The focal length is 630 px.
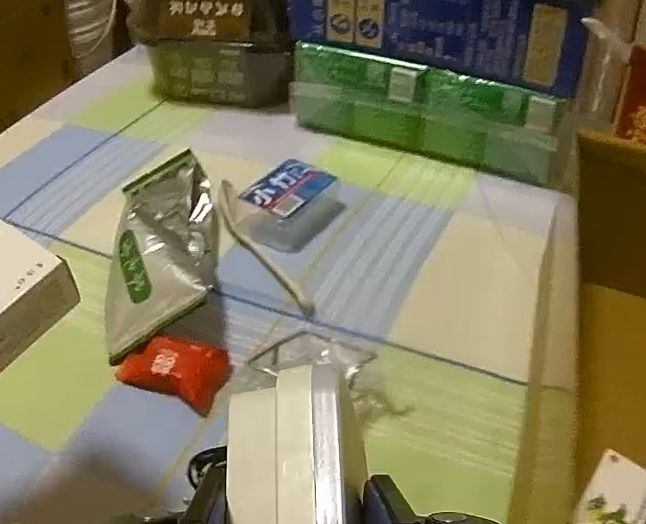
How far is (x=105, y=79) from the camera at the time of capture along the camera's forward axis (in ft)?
2.496

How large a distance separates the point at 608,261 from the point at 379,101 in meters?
0.262

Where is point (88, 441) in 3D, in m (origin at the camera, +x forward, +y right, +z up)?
(0.355, -0.139, -0.105)

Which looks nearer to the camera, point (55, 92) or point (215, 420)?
point (215, 420)

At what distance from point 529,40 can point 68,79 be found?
4.422ft

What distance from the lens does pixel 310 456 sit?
0.119m

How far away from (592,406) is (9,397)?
1.242 ft

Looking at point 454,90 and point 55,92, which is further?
point 55,92

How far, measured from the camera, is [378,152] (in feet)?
2.053

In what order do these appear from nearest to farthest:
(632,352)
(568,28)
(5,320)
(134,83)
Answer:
(5,320)
(632,352)
(568,28)
(134,83)

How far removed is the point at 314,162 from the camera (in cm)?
60.9

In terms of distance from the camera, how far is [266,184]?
0.515 meters

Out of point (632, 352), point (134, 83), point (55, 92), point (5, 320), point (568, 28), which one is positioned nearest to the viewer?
point (5, 320)

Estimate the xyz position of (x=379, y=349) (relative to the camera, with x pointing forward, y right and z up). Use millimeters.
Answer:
(424, 38, -57)

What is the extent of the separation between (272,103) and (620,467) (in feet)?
1.718

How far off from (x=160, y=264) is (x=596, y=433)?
0.304 metres

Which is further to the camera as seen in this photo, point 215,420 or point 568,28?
point 568,28

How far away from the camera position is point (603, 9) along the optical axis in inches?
18.43

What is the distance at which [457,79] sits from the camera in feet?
1.834

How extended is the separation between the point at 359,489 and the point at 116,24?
1808 millimetres

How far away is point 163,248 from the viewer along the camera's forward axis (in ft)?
1.425

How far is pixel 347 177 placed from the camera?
589 mm

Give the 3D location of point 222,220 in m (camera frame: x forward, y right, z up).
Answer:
(0.529, -0.083, 0.035)
